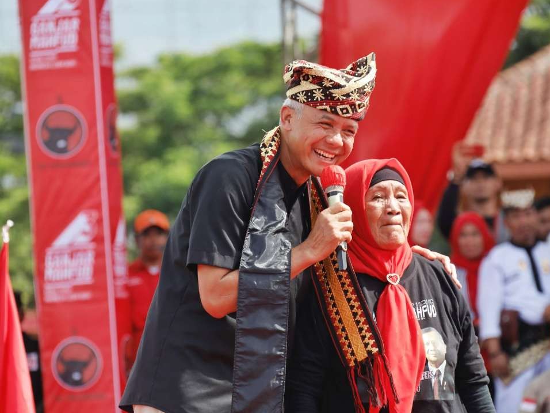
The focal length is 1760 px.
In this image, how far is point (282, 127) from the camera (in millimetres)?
6250

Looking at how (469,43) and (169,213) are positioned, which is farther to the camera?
(169,213)

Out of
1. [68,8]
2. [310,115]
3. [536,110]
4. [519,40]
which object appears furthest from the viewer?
[519,40]

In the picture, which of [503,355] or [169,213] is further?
[169,213]

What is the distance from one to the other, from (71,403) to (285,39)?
15.9ft

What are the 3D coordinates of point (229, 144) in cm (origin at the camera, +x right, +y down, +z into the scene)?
(-137, -184, 5263)

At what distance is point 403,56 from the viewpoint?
13238mm

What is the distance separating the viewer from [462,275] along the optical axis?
1340cm

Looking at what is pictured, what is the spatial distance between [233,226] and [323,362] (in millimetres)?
970

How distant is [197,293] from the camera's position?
5974 mm

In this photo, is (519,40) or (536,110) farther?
(519,40)

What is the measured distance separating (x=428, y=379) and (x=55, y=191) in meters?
5.51

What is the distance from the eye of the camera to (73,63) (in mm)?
11600

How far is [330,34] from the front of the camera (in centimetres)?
1344

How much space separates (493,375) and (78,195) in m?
3.38

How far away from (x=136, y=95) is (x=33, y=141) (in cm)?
4268

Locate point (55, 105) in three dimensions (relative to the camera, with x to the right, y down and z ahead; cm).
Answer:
(-144, -66, 1160)

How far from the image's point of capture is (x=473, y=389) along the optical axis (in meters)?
6.93

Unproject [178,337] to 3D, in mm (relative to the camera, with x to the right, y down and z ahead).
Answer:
(-328, 444, 5974)

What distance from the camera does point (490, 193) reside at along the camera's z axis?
14148mm

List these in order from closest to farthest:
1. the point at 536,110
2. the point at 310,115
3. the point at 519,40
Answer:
1. the point at 310,115
2. the point at 536,110
3. the point at 519,40

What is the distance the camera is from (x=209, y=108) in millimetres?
54603

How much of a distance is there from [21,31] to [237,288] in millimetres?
6419
